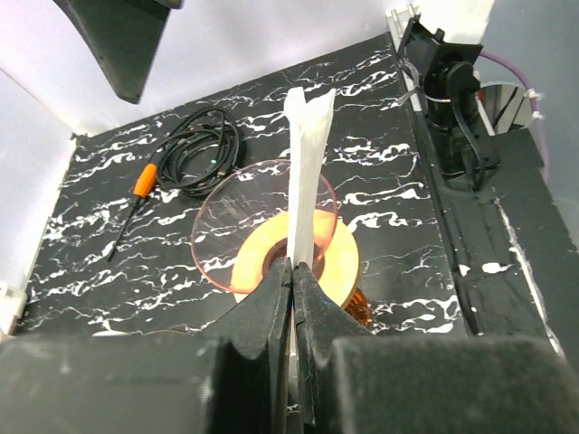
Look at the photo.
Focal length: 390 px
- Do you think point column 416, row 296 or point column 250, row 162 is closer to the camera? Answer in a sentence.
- Point column 416, row 296 is nearer.
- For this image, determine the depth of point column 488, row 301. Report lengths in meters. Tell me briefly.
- Roughly 0.408m.
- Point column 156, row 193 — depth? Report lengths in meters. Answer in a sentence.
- It's about 0.700m away.
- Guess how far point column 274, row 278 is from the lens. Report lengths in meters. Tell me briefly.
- Approximately 0.122m.
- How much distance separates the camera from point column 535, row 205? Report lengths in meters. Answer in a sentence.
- It's about 0.438m away.
